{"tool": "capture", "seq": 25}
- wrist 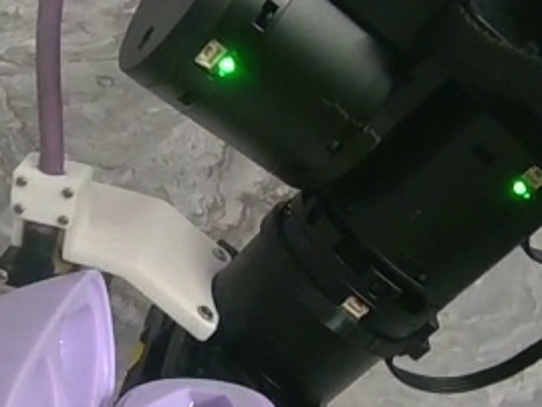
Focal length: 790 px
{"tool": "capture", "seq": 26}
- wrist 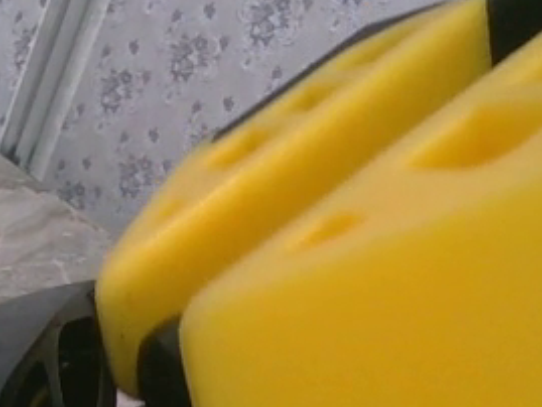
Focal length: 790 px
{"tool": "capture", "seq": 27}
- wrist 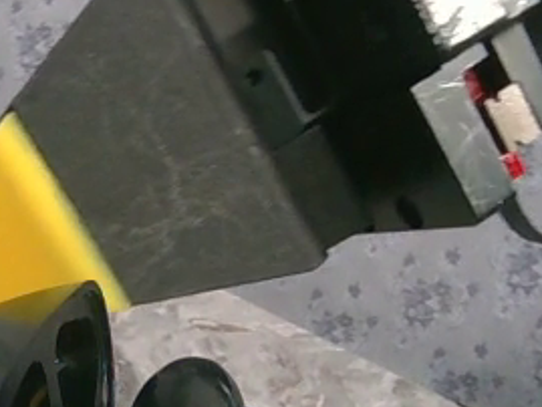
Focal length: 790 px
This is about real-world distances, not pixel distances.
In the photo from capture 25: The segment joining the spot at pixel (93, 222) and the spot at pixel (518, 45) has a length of 5.0 inches.
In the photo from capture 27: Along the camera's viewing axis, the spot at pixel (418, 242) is 26.6 inches out.
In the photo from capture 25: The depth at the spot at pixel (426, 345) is 9.8 inches.
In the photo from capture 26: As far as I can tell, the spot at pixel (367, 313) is 2.2 inches from the camera.
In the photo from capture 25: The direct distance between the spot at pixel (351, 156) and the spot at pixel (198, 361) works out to 3.1 inches.
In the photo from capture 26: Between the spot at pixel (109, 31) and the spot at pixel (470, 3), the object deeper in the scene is the spot at pixel (109, 31).
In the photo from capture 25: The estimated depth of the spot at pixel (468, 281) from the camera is 9.3 inches.
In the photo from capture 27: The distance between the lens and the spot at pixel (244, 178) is 5.1 inches.
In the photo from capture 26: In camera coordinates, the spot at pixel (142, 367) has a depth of 3.0 inches.
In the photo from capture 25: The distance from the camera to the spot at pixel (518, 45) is 7.7 inches.
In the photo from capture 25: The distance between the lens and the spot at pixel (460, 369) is 18.3 inches.
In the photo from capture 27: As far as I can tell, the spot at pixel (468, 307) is 26.9 inches from the camera.
